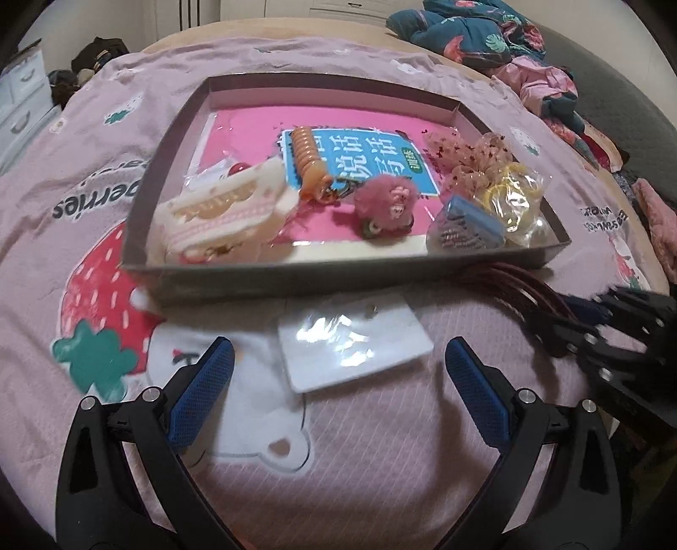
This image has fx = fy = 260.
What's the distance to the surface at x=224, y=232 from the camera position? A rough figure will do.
about 11 cm
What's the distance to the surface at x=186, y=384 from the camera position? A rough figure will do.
about 7 cm
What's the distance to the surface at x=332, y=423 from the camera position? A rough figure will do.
about 10 cm
